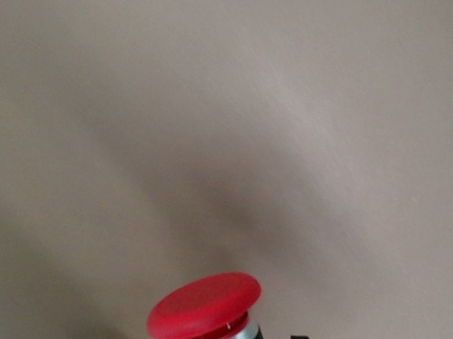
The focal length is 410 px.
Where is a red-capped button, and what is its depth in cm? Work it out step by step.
Pixel: (207, 304)
Edge pixels: (146, 323), (260, 290)
Size in the image = sqrt((260 - 146)**2 + (323 - 290)**2) = 119 px
Real size ~ 3.8 cm
Depth = focal length * real size / size in the image = 410 * 3.8 / 119 = 13.1 cm
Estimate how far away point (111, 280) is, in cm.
29.2
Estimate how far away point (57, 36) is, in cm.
26.2
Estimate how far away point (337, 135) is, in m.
0.278
